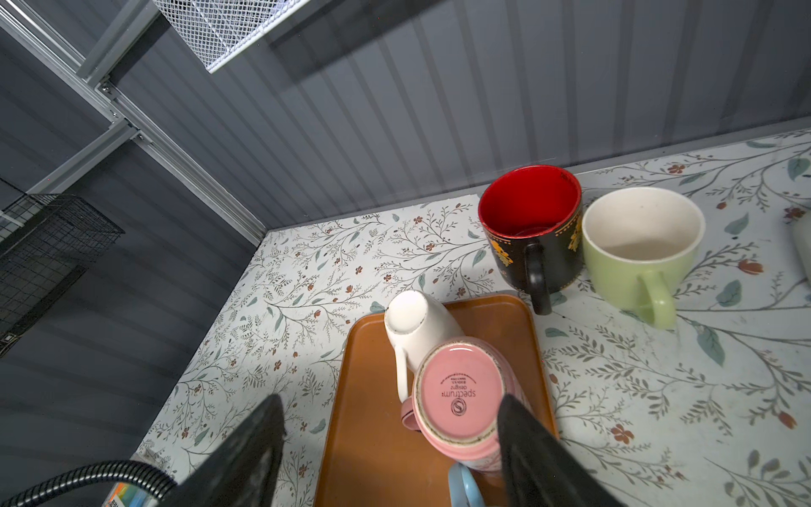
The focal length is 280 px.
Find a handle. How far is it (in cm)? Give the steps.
Location: (533, 254)
Endpoints: (531, 244), (541, 314)
Size in pixels = sqrt((541 - 531)**2 + (314 - 244)**2) = 71 px
Actual size ~ 6.6 cm
Depth = focal length * actual size / size in pixels = 280 * 6.6 / 71 = 26.0 cm
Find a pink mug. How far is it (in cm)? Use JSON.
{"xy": [463, 377], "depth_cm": 23.2}
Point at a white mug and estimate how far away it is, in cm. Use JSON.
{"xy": [420, 324], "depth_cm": 29.2}
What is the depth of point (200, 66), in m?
0.519
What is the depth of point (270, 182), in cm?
71.8
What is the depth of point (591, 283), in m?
0.338
